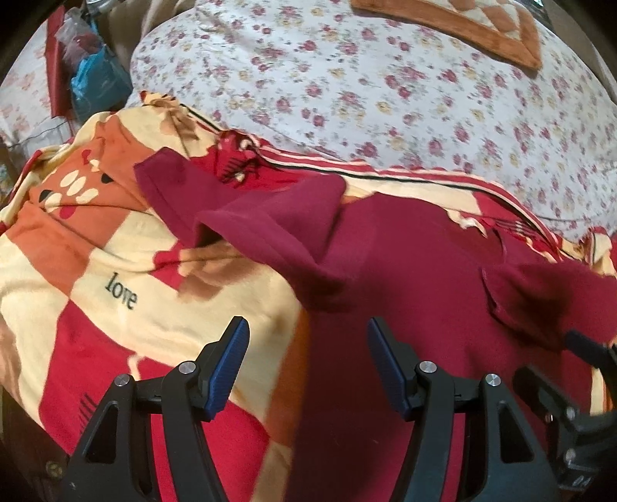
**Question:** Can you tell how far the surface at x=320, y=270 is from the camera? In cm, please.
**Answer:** 17.2 cm.

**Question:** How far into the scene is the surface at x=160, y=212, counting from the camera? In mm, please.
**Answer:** 262 mm.

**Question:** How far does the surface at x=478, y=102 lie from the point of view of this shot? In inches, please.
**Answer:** 10.3 in.

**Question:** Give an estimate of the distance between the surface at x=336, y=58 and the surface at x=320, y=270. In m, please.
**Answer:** 0.380 m.

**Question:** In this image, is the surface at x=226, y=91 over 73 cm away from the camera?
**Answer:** No.

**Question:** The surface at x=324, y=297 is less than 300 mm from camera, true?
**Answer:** Yes.

